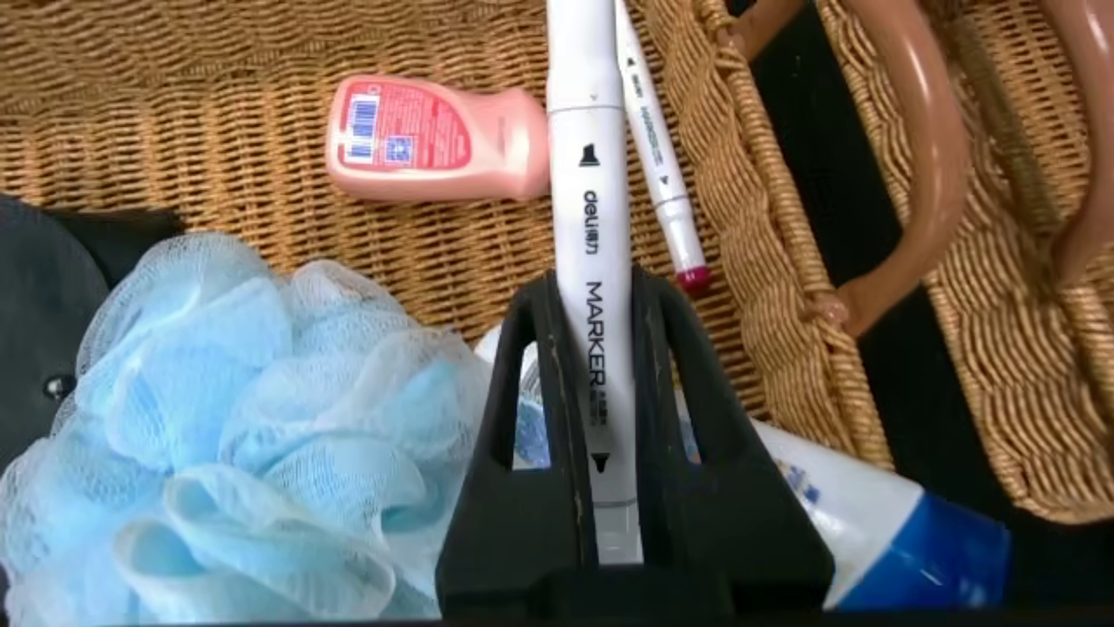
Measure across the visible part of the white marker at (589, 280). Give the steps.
Actual size ≈ 1.5 cm
Endpoints: (560, 283), (631, 278)
Size in pixels = √((631 − 560)² + (283 − 278)²) = 71 px
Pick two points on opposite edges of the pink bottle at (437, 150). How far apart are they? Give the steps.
Actual size ≈ 4.8 cm
Endpoints: (437, 86), (437, 199)
Size in pixels = 199 − 86 = 113 px
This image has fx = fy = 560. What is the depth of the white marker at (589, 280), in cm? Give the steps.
Distance from the camera = focal length × actual size / size in pixels = 560 × 1.5 / 71 = 11.8 cm
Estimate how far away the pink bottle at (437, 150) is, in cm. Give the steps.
Distance from the camera = focal length × actual size / size in pixels = 560 × 4.8 / 113 = 23.8 cm
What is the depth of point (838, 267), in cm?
25.4
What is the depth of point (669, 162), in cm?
24.5
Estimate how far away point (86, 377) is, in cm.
15.0
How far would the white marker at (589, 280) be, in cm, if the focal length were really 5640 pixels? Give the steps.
Distance from the camera = focal length × actual size / size in pixels = 5640 × 1.5 / 71 = 119.2 cm
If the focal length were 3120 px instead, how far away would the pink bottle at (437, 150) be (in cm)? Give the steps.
Distance from the camera = focal length × actual size / size in pixels = 3120 × 4.8 / 113 = 132.5 cm
